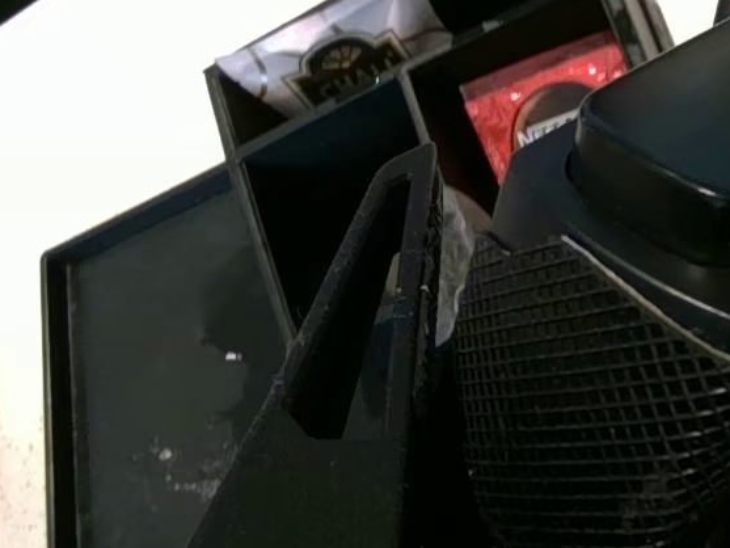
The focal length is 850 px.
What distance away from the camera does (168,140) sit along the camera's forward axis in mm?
507

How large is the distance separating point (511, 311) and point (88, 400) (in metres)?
0.430

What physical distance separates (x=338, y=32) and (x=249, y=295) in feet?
0.517

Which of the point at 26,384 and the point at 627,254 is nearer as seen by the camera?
the point at 627,254

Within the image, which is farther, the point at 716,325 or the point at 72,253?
the point at 72,253

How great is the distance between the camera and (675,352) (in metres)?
0.072

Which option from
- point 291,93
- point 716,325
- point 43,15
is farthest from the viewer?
point 43,15

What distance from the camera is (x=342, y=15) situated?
33.1 cm

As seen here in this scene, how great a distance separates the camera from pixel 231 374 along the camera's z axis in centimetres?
43.6

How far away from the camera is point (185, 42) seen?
0.520m

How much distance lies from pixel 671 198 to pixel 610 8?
9.49 inches

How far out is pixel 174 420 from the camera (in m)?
0.448

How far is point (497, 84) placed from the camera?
32.9cm

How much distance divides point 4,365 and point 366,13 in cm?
32.9

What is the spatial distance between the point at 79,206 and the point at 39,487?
161mm

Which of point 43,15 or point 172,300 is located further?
point 43,15

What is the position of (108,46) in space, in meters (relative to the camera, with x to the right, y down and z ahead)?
(-0.163, -0.146, 0.560)

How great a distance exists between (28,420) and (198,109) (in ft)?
0.652

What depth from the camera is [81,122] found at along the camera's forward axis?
0.554 metres

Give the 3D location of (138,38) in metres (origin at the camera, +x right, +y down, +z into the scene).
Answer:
(-0.140, -0.148, 0.545)

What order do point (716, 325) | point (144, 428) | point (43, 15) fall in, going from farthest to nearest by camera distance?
point (43, 15)
point (144, 428)
point (716, 325)

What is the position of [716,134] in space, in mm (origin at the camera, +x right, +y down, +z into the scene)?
(33, -13, 76)

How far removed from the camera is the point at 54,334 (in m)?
0.494
